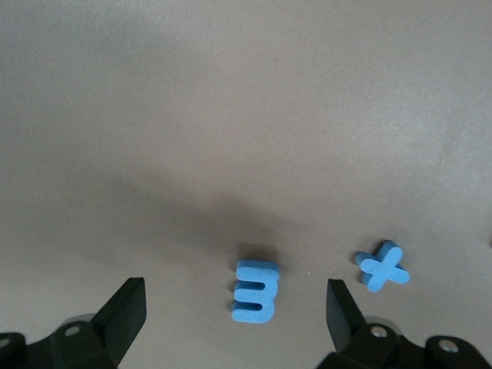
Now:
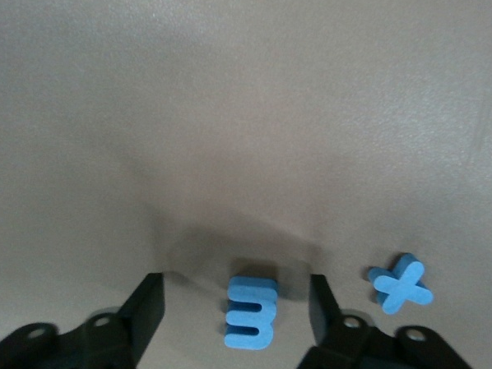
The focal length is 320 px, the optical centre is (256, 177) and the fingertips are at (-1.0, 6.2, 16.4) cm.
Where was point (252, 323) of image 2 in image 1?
[257, 300]
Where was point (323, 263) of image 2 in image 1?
[318, 248]
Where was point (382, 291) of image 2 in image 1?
[368, 272]
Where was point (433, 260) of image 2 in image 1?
[410, 246]
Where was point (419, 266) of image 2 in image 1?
[398, 251]
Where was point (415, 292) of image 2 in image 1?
[394, 273]
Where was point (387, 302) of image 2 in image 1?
[371, 281]
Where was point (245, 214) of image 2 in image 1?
[252, 206]
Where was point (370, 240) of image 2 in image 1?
[358, 229]
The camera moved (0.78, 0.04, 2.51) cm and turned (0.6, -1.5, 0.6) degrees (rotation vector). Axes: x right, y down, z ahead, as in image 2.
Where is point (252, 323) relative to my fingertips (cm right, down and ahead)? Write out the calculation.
Match in image 1: (257, 300)
Lens distortion: small
Without the rotation = (257, 300) rotated by (-0.6, 1.5, -0.6) degrees = (267, 304)
Disparity in y = 304 − 323 = -19 px
Pixels from centre = 304 − 177 = 127 px
Depth = (focal length × move down − pixels from centre × move ahead) / disparity = (320 × 0.04 − 127 × 2.51) / (-19) = (12.8 − 318.77) / (-19) = -305.97 / (-19) = 16.1 cm
Right of the camera = (x − centre x) × depth / focal length = (252 − 256) × 16.1 / 320 = -0.2 cm
Down from the camera = (y − centre y) × depth / focal length = (323 − 177) × 16.1 / 320 = 7.3 cm
Offset = (right, down, depth) − fingertips = (-0.2, 7.3, 16.1) − (-1.0, 6.2, 16.4) = (0.8, 1.1, -0.3) cm
Between the fingers? maybe
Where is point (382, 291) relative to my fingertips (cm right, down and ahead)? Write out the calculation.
Match in image 1: (368, 272)
Lens distortion: small
Without the rotation = (368, 272) rotated by (-0.6, 1.5, -0.6) degrees = (379, 275)
Disparity in y = 275 − 291 = -16 px
Pixels from centre = 275 − 177 = 98 px
Depth = (focal length × move down − pixels from centre × move ahead) / disparity = (320 × 0.04 − 98 × 2.51) / (-16) = (12.8 − 245.98) / (-16) = -233.18 / (-16) = 14.6 cm
Right of the camera = (x − centre x) × depth / focal length = (382 − 256) × 14.6 / 320 = 5.7 cm
Down from the camera = (y − centre y) × depth / focal length = (291 − 177) × 14.6 / 320 = 5.2 cm
Offset = (right, down, depth) − fingertips = (5.7, 5.2, 14.6) − (-1.0, 6.2, 16.4) = (6.7, -1.0, -1.8) cm
Between the fingers? no
